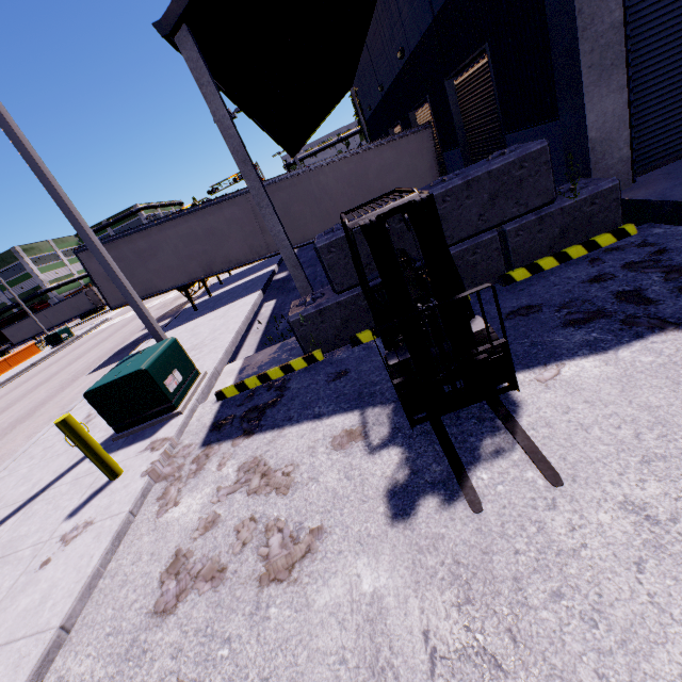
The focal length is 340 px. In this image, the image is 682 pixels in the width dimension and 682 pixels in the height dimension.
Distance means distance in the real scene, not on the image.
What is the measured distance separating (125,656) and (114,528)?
5.44ft

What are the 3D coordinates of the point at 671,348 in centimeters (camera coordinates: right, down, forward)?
(317, 8, 327)

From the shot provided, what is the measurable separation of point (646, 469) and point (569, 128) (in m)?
6.43

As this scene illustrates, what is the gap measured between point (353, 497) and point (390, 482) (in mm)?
388

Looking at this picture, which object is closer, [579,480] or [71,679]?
[579,480]

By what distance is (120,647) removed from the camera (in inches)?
115

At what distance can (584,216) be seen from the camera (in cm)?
567

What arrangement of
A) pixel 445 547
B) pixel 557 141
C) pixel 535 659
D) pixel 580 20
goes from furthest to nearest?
pixel 557 141 → pixel 580 20 → pixel 445 547 → pixel 535 659

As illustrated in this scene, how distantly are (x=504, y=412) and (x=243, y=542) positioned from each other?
284 cm

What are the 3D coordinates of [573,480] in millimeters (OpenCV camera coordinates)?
(1768, 1056, 2590)

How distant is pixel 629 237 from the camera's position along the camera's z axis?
5488 mm

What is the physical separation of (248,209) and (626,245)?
490 inches

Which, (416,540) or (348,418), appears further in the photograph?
(348,418)

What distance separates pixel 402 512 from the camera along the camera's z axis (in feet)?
9.63

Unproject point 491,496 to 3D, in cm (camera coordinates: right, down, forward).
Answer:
(121, 125, 274)

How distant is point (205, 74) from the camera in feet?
17.9

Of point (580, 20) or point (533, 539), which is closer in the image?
point (533, 539)

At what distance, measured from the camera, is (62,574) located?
3779 mm

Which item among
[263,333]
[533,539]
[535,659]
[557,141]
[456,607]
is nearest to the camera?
[535,659]

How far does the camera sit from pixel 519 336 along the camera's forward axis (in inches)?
173

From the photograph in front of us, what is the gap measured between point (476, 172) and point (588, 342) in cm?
315

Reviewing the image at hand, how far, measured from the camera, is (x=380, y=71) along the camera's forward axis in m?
16.8

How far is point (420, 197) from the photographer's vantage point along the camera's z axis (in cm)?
278
